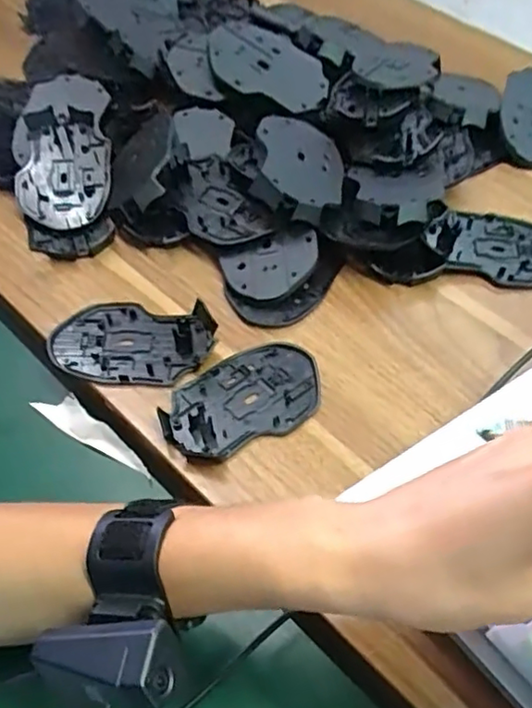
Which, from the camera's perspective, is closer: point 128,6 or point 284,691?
point 284,691

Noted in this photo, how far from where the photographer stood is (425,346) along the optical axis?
1.499ft

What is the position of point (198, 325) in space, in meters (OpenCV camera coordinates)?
(-0.048, -0.013, 0.461)

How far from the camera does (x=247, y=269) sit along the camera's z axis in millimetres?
495

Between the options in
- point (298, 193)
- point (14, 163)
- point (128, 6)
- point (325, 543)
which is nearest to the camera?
point (325, 543)

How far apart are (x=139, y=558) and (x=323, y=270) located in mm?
305

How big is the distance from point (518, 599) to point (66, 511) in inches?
8.10

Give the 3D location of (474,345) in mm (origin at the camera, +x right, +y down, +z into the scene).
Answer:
(151, 0, 463)

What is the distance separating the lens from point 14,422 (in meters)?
0.444

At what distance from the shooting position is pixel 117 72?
650 millimetres

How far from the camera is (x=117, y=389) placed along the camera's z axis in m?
0.428

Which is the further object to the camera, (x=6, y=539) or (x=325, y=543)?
(x=6, y=539)

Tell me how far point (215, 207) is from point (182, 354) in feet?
0.446

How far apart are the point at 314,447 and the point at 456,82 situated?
44.6cm

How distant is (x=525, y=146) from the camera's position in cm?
62.2

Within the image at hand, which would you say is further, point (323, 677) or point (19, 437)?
point (19, 437)

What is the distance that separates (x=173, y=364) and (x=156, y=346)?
0.066ft

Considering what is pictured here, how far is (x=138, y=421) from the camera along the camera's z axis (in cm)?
41.4

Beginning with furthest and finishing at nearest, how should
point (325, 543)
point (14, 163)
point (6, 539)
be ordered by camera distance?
point (14, 163)
point (6, 539)
point (325, 543)

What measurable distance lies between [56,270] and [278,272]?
0.172 metres

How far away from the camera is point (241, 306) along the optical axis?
0.481m

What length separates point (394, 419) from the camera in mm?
416

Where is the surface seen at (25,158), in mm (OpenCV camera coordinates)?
(-197, -148, 563)
